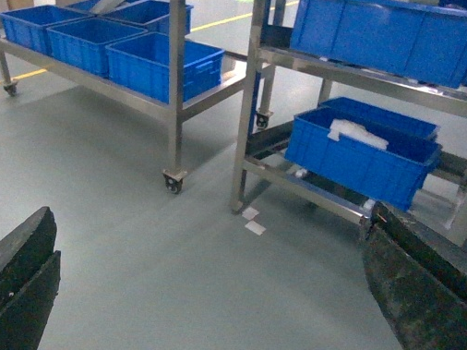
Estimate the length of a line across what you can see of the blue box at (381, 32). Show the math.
True size ≈ 16.8 cm
Endpoints: (376, 68), (386, 0)
Apparent size = √((386 − 376)² + (68 − 0)²) = 69 px
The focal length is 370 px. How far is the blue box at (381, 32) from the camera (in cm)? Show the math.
Distance = focal length × true size ÷ apparent size = 370 × 16.8 ÷ 69 = 90.1 cm
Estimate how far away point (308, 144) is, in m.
1.28
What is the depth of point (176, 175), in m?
1.53
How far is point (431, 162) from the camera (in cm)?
110.2
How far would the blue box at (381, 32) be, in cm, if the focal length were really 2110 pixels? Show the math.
Distance = focal length × true size ÷ apparent size = 2110 × 16.8 ÷ 69 = 513.7 cm
